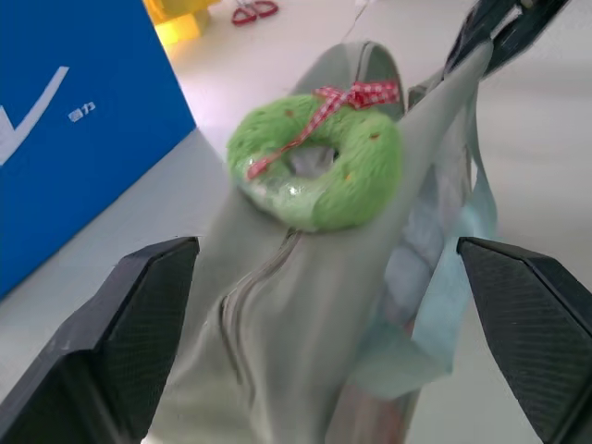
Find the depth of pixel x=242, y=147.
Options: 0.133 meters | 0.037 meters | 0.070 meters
0.133 meters
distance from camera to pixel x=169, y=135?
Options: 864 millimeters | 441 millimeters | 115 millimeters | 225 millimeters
441 millimeters
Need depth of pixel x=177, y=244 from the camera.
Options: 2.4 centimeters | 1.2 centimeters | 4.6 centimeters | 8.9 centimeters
8.9 centimeters
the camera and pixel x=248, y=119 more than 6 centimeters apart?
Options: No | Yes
Yes
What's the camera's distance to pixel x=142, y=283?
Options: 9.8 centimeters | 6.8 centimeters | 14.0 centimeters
6.8 centimeters
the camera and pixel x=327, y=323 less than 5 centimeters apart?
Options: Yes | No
No
